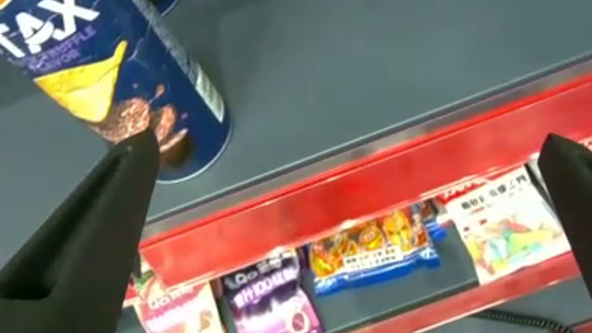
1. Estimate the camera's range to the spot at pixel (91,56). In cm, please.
20.5 cm.
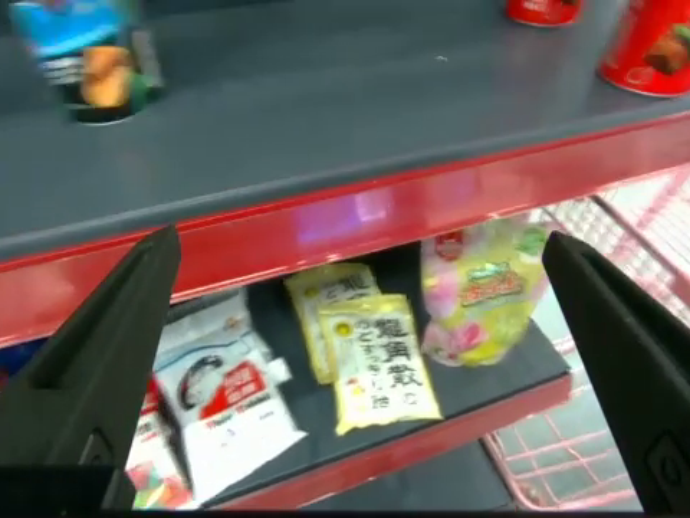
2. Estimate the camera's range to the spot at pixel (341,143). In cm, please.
28.1 cm.
